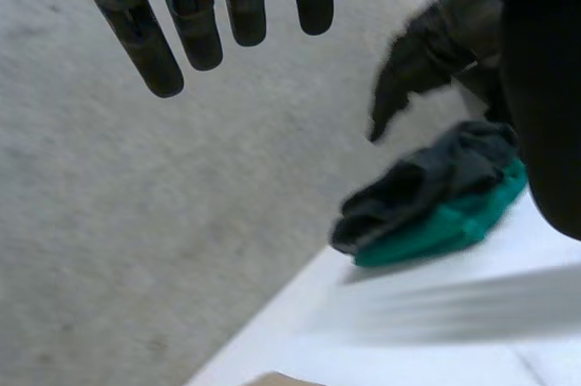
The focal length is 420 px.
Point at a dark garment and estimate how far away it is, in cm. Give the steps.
Location: (465, 162)
Edges: (404, 157), (434, 207)
Size in the image = sqrt((434 - 404)^2 + (207 - 157)^2) = 58 px
Actual size: about 6.7 cm
Depth = focal length * actual size / size in the image = 420 * 6.7 / 58 = 48.5 cm
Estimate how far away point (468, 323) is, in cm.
36.1
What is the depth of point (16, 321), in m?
0.499
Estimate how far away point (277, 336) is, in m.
0.570
